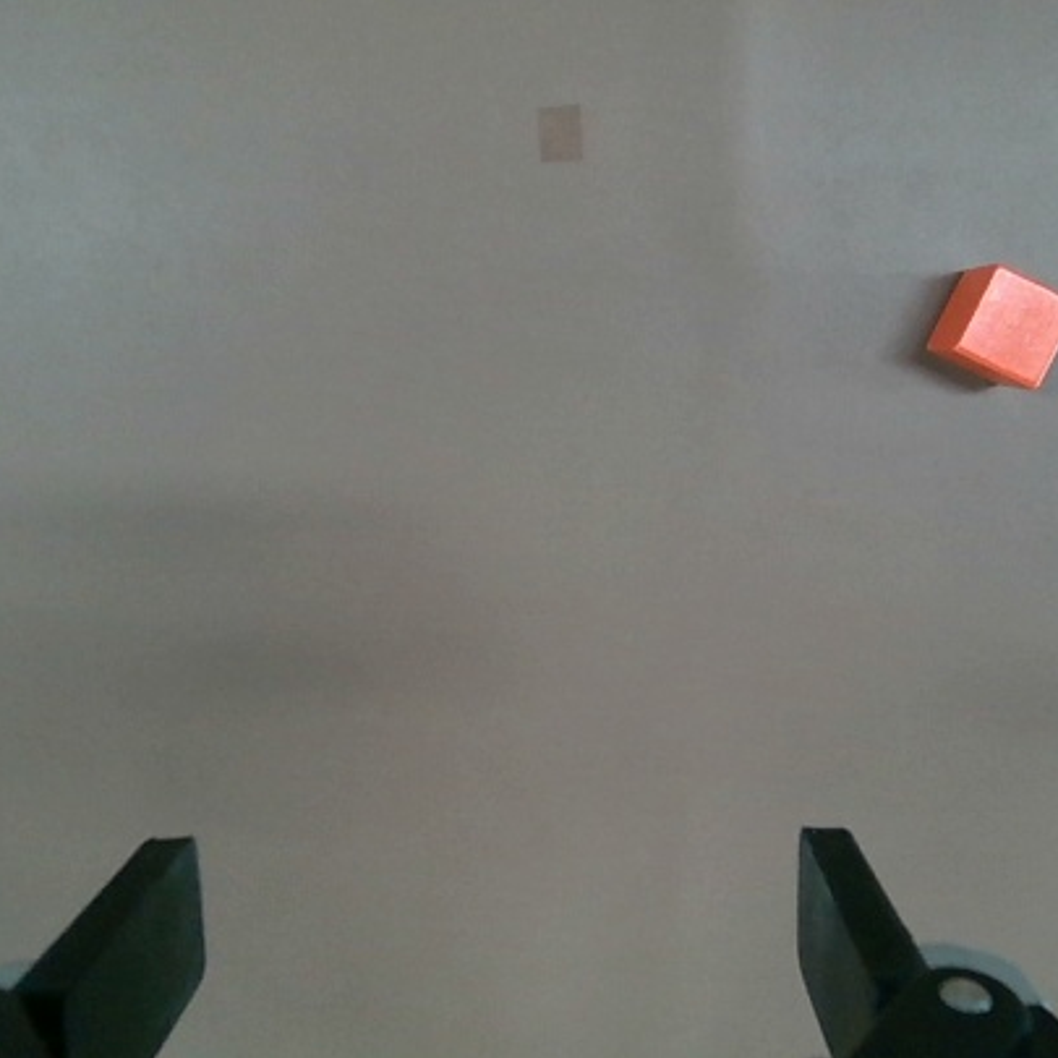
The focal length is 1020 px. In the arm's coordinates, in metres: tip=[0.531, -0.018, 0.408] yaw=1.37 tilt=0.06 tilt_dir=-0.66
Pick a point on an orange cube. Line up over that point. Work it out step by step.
Orange cube: at (1004, 325)
Going straight down, the gripper lands at: (573, 472)
Offset right in the picture ≈ 0.225 m
Offset up in the picture ≈ 0.079 m
Picture right, in the arm's axes = (cos(yaw), sin(yaw)) = (cos(1.37), sin(1.37)) = (0.199, 0.980)
Picture up, in the arm's axes = (-sin(yaw), cos(yaw)) = (-0.980, 0.199)
Move = offset right * picture right + offset up * picture up = 0.225 * (0.199, 0.980) + 0.079 * (-0.980, 0.199) = (-0.033, 0.236) m
Goal = tip + move = (0.531, -0.018) + (-0.033, 0.236) = (0.498, 0.218) m
Length of the move = sqrt((-0.033)^2 + 0.236^2) = 0.238 m
Already lined up (within 0.02 m)? 0.238 >= 0.02, so no
